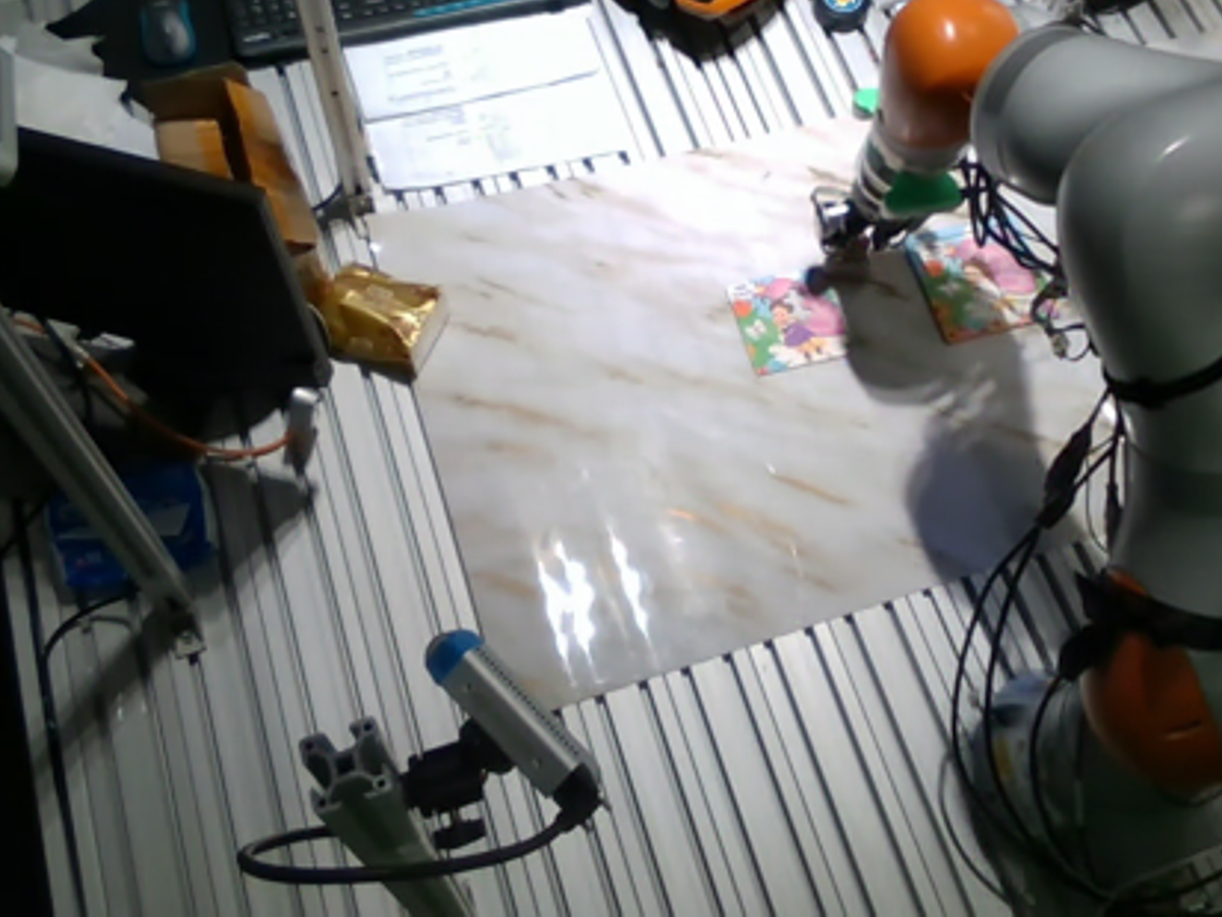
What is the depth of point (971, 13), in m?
1.16
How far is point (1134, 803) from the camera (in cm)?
98.3
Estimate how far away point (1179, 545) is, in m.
0.93
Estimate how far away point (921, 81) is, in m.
1.17
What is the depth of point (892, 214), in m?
1.42
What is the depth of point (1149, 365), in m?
0.88
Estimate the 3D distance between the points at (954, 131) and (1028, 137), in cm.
22.3
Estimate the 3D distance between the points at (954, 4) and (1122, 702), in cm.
59.7
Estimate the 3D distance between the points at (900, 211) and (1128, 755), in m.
0.65
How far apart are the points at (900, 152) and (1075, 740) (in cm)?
57.7
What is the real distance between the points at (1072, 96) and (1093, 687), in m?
0.43
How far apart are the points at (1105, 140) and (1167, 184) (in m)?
0.06
